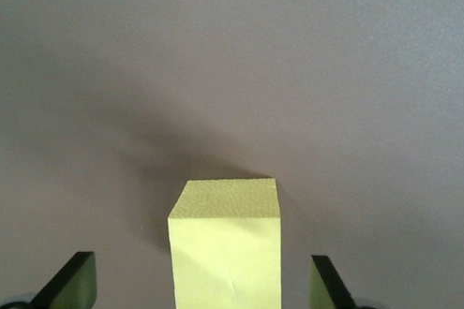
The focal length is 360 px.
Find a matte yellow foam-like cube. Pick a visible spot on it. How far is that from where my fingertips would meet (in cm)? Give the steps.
Where the fingertips would meet: at (203, 273), depth ≈ 16.4 cm
Matte yellow foam-like cube: at (224, 221), depth ≈ 19.0 cm
Ahead = object depth - fingertip depth = 19.0 - 16.4 = 2.6 cm
Right of the fingertips ≈ 1.0 cm
Down from the fingertips ≈ -1.7 cm
Total distance = sqrt(ahead^2 + right^2 + down^2) = sqrt(2.6^2 + 1.0^2 + (-1.7)^2) = 3.3 cm
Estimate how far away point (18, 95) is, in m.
0.24
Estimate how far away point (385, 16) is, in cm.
20.4
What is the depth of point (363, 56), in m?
0.21
